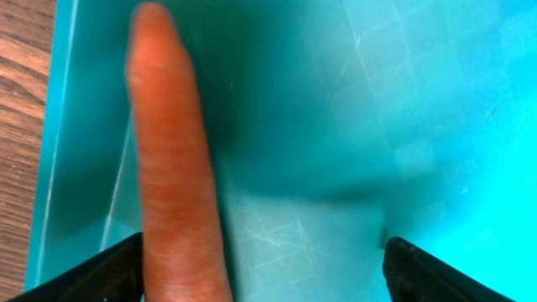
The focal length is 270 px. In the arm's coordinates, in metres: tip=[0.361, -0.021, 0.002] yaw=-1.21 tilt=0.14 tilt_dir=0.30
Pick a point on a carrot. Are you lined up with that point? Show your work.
Carrot: at (185, 276)
Spot straight below the gripper: (266, 236)
Offset right in the image ~ -0.023 m
Offset up in the image ~ 0.004 m
Image right, in the arm's axes = (cos(yaw), sin(yaw)) = (cos(-1.21), sin(-1.21)) = (0.353, -0.936)
Image up, in the arm's axes = (-sin(yaw), cos(yaw)) = (0.936, 0.353)
Move = offset right * image right + offset up * image up = -0.023 * (0.353, -0.936) + 0.004 * (0.936, 0.353) = (-0.004, 0.023) m
New position = tip + move = (0.361, -0.021) + (-0.004, 0.023) = (0.357, 0.002) m
Distance to move = sqrt((-0.004)**2 + 0.023**2) = 0.023 m
Lined up (within 0.02 m)? 0.023 >= 0.02, so no
